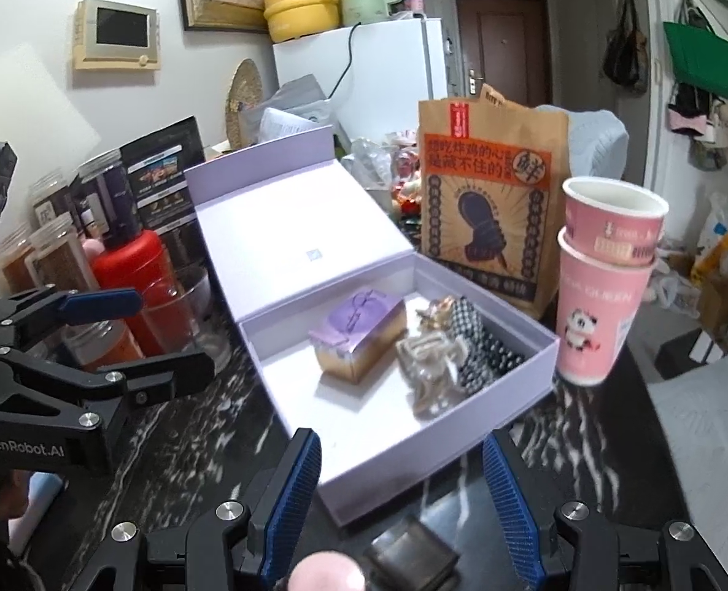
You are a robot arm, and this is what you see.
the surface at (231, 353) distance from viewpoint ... 421mm
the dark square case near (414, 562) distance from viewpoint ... 176mm
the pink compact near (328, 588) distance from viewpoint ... 178mm
